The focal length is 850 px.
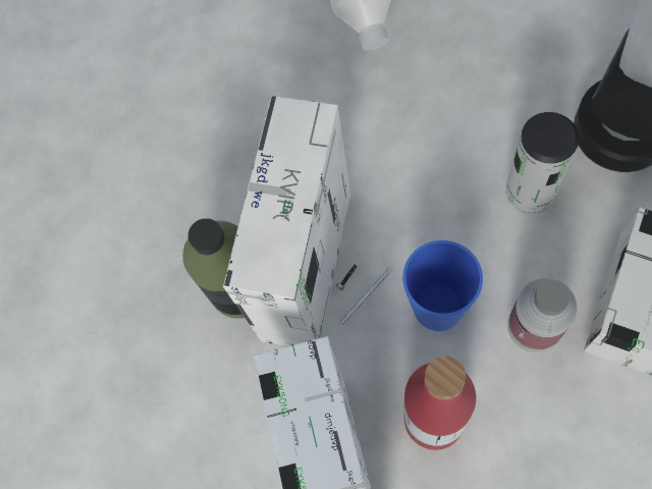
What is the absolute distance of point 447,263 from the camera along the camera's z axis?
83.9 centimetres

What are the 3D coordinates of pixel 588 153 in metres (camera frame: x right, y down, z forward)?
(0.281, -0.098, 0.916)

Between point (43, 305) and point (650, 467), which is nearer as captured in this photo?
point (650, 467)

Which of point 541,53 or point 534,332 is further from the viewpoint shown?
point 541,53

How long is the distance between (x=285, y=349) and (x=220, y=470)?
23.0 centimetres

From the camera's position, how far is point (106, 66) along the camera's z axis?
1.017 metres

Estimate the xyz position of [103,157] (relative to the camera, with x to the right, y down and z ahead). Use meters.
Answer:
(-0.254, -0.100, 0.977)

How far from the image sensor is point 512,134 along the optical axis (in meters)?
0.943

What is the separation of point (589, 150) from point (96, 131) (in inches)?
21.75

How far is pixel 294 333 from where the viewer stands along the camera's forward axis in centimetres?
81.3

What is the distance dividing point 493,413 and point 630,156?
301mm

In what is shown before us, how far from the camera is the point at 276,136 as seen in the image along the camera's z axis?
73.7cm

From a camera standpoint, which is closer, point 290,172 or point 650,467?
point 290,172

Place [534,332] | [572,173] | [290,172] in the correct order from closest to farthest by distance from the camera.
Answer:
[290,172] < [534,332] < [572,173]

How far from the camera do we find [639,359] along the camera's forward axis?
0.810m

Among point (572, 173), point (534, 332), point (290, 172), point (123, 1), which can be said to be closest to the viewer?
point (290, 172)

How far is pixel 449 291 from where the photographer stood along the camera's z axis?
88.6 centimetres

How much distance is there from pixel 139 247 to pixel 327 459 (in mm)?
387

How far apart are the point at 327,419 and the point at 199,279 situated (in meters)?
0.201

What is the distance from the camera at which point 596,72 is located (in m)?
0.960

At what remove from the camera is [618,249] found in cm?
86.6

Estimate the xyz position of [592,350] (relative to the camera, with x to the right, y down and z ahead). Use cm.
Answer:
(26.3, 10.5, 84.5)

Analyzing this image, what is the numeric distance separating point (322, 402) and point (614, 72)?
0.426 metres
